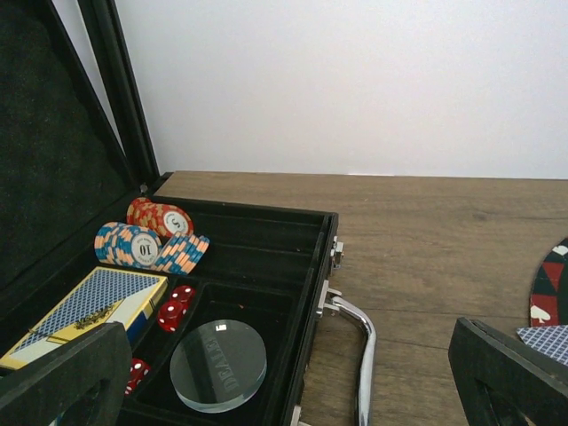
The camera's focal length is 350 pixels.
Prompt: how far away is the open black case at x=267, y=223 from the camera in this shot
A. 0.527 metres
B. 0.330 metres
Response: B

Prompt: At what distance from the camera does the boxed deck at x=90, y=306 appear?
A. 0.246 metres
B. 0.127 metres
Response: A

Prompt: Under 0.2 metres from the camera, the lid at x=53, y=160?
A. No
B. Yes
Response: A

Prompt: Measure the straight-line distance from the lid at x=53, y=160 to the open black case at x=267, y=223.
A. 0.184 metres
B. 0.482 metres
C. 0.298 metres
D. 0.114 metres
Response: A

Prompt: Between point x=520, y=382 and point x=464, y=274, which is nearer the lens?
A. point x=520, y=382
B. point x=464, y=274
Response: A

Prompt: From this vantage point, how far off is point x=242, y=166?
A. 0.940 metres
B. 0.494 metres
Response: B

Prompt: How far is point x=38, y=394 from me, looking through this camera?
A. 0.031 metres
B. 0.063 metres
C. 0.015 metres
D. 0.008 metres
Response: B

